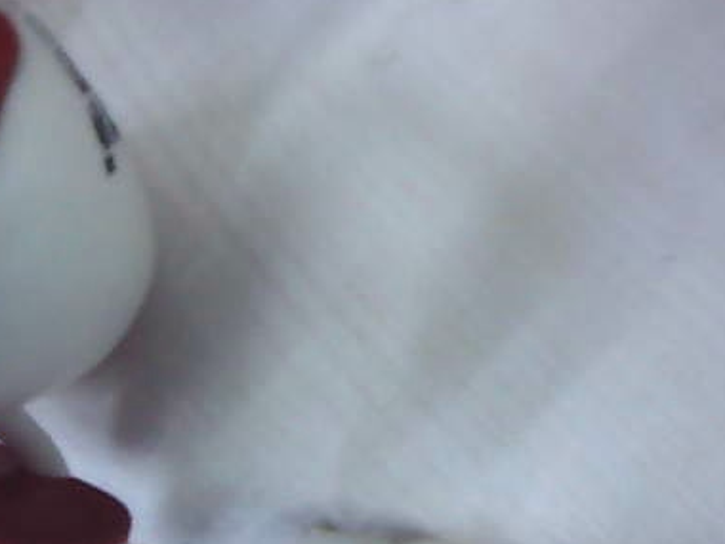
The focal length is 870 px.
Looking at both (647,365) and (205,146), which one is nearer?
(647,365)

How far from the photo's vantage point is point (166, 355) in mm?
146

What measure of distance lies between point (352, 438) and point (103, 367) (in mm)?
46

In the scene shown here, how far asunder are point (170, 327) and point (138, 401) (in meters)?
0.014

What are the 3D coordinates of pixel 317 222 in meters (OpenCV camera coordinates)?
(-0.007, -0.008, 0.143)

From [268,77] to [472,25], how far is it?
1.40 inches

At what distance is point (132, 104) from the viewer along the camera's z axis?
6.20 inches

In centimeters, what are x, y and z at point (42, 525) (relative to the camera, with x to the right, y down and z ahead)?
(-4.1, 3.3, 11.0)

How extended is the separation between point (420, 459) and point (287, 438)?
0.022 m

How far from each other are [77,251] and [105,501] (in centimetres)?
3.6

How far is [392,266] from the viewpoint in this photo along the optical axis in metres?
0.138

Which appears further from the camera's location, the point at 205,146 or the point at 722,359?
the point at 205,146

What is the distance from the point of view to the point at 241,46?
0.504 feet

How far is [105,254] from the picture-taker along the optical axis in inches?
4.51

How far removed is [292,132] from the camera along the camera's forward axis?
148 mm

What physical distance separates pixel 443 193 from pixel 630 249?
1.15 inches

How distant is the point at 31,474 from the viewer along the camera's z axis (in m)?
0.118

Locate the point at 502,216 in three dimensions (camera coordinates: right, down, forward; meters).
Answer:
(0.022, -0.009, 0.135)

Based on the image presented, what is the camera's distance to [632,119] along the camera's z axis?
0.133m

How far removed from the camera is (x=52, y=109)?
0.335 ft
